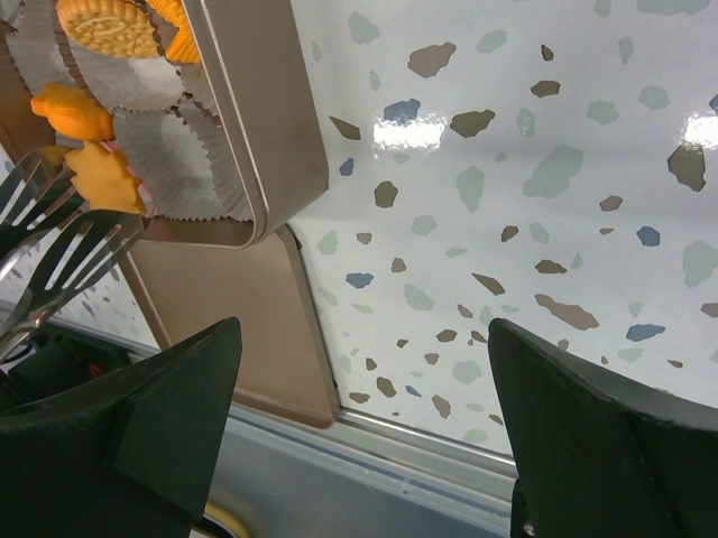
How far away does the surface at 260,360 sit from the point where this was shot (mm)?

About 360 mm.

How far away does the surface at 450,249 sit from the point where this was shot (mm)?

About 227 mm.

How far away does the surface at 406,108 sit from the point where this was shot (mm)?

About 198 mm.

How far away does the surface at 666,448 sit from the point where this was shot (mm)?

About 60 mm.

